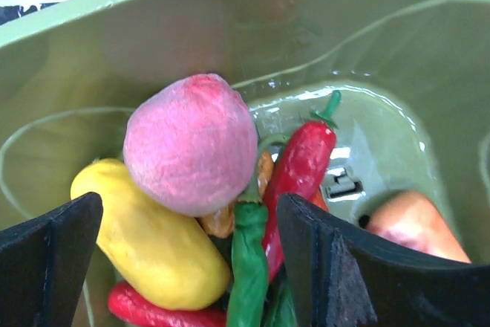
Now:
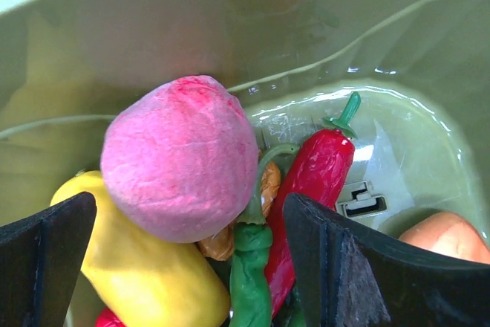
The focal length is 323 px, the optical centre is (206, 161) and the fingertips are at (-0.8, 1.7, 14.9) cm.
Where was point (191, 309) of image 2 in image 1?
[199, 277]
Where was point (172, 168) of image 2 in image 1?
[190, 149]
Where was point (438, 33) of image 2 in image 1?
[402, 42]
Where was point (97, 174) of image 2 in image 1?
[113, 160]
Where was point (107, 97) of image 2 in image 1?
[121, 91]
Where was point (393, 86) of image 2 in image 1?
[368, 86]
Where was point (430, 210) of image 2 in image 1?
[398, 191]
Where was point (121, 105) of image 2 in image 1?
[137, 97]
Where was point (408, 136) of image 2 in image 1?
[380, 129]
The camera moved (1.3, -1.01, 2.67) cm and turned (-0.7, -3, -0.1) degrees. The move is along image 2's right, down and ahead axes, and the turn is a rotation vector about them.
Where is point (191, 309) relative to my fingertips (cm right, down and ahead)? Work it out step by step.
Match in image 1: (199, 277)
Lens distortion: small
With the camera's turn undone = (199, 277) rotated by (0.7, 3, 0.1) degrees = (216, 273)
Parallax in y = 273 - 309 = -36 px
Pixels from centre = 273 - 161 = 112 px
Depth = (focal length · move down - pixels from centre · move ahead) / parallax = (323 · (-1.01) - 112 · 2.67) / (-36) = (-326.23 - 299.04) / (-36) = -625.27 / (-36) = 17.4 cm
Right of the camera = (x - centre x) · depth / focal length = (191 - 206) · 17.4 / 323 = -0.8 cm
Down from the camera = (y - centre y) · depth / focal length = (309 - 161) · 17.4 / 323 = 8.0 cm
Offset = (right, down, depth) - fingertips = (-0.8, 8.0, 17.4) - (-0.8, 1.7, 14.9) = (0.0, 6.3, 2.5) cm
Would the fingertips close on that exact spot? no
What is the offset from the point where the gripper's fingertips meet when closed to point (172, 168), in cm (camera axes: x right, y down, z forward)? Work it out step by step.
Match in image 1: (190, 149)
Lens distortion: small
With the camera's turn undone = (190, 149) rotated by (0.7, 3, 0.1) degrees = (207, 145)
Parallax in x = 207 - 172 = 35 px
Pixels from centre = 207 - 206 = 1 px
Depth = (focal length · move right - pixels from centre · move ahead) / parallax = (323 · 1.3 - 1 · 2.67) / 35 = (419.9 - 2.67) / 35 = 417.23 / 35 = 11.9 cm
Right of the camera = (x - centre x) · depth / focal length = (172 - 206) · 11.9 / 323 = -1.3 cm
Down from the camera = (y - centre y) · depth / focal length = (168 - 161) · 11.9 / 323 = 0.3 cm
Offset = (right, down, depth) - fingertips = (-1.3, 0.3, 11.9) - (-0.8, 1.7, 14.9) = (-0.5, -1.4, -3.0) cm
Would the fingertips close on that exact spot? no
